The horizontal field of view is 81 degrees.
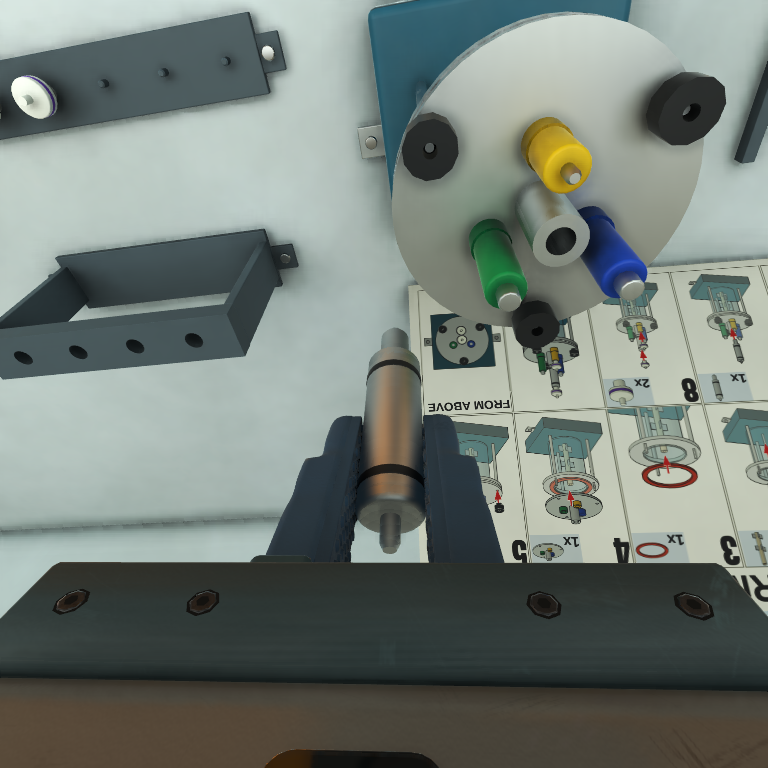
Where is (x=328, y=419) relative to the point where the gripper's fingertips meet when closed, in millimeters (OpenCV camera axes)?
(-78, 27, 438)

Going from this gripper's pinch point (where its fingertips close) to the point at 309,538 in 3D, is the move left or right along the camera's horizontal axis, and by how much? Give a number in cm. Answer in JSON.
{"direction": "left", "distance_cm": 2.0}

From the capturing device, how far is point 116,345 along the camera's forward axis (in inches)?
14.08

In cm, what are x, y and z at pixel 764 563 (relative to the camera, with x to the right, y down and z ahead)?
(29.4, 13.9, 34.7)

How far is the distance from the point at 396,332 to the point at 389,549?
0.096 metres

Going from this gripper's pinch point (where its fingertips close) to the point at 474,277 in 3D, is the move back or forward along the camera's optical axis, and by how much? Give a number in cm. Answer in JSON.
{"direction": "forward", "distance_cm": 9.5}

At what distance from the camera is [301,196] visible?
408mm

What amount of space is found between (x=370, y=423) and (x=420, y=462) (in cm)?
2.2

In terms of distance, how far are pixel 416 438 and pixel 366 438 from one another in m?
0.016

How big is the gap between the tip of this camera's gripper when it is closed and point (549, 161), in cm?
12.5

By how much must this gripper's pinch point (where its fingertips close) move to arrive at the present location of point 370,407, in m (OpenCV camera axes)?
(-0.008, -0.012, -0.006)

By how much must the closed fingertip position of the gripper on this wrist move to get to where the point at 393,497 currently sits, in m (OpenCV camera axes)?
(-0.001, 0.012, -0.037)

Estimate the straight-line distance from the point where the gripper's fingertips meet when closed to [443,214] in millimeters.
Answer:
133

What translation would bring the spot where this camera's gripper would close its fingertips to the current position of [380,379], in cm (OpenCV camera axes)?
(-0.5, -2.2, 0.1)

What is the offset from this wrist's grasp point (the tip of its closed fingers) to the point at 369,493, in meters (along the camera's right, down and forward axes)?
(-0.008, 0.011, -0.035)

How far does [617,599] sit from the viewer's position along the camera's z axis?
0.065 metres

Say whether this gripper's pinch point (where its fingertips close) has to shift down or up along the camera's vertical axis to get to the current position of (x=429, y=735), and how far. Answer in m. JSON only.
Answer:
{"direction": "down", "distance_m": 0.018}

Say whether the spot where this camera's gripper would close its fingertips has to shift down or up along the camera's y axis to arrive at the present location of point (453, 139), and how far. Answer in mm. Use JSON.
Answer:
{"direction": "up", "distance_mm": 125}

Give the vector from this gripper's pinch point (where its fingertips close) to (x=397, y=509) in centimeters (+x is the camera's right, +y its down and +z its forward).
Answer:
(0.0, 1.6, -3.4)

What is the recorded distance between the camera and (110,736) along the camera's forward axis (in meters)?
0.050
